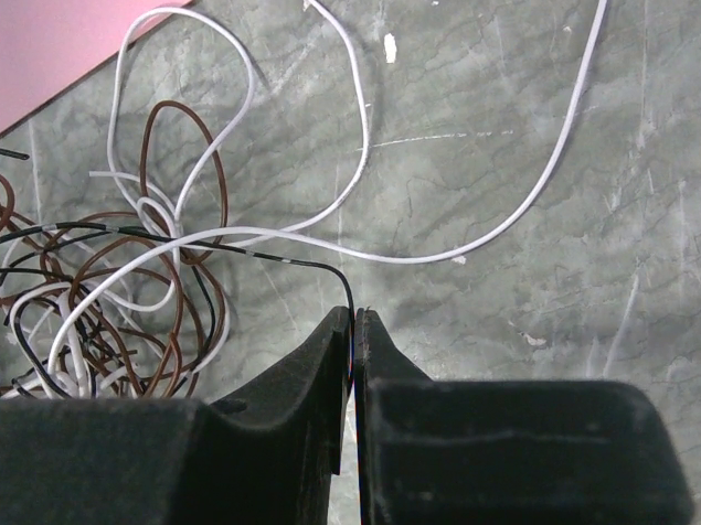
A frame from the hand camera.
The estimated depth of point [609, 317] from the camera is 13.9 cm.
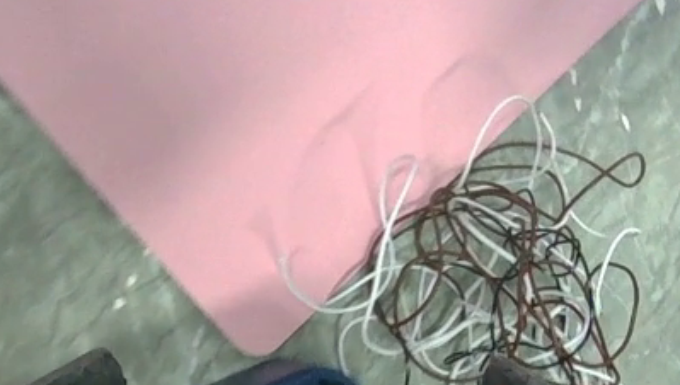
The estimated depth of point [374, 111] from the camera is 35.1 cm.
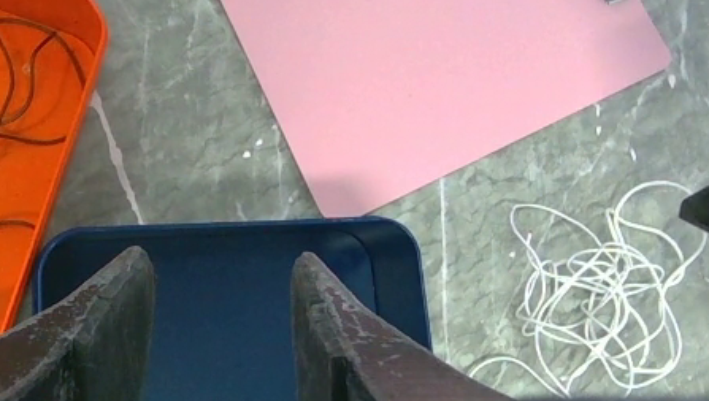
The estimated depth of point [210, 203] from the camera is 36.7 cm.
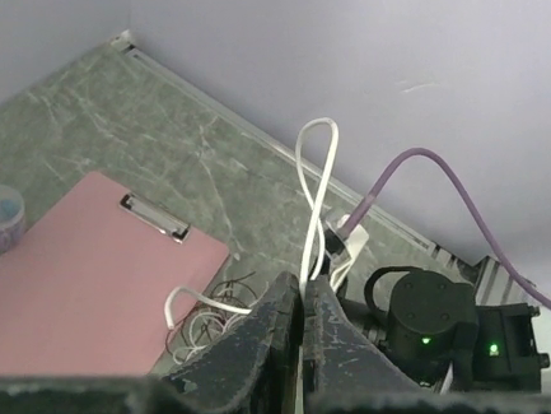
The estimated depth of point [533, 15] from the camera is 61.0 cm.
